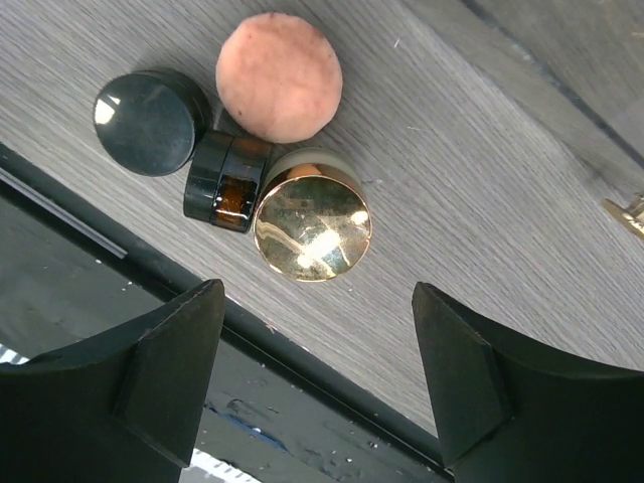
If tape were laid horizontally from the left edge of the picture, which would it reach using less tape, the black jar or the round pink blush compact seen at column 280, row 76?
Answer:
the black jar
If I poke the left side of the black jar, as seen in the image, does it move closer to the gold-lidded compact seen at column 313, row 226?
Answer:
yes
After a quarter turn clockwise of the image, which of the gold-lidded compact seen at column 313, row 226 or the round pink blush compact seen at column 280, row 76 lies closer to the right edge?
Answer:
the round pink blush compact
